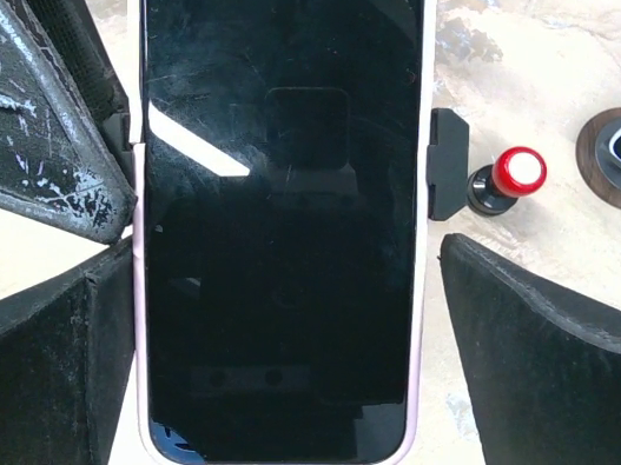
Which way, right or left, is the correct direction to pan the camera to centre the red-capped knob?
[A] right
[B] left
A
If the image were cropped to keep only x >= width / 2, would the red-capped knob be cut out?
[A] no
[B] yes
A
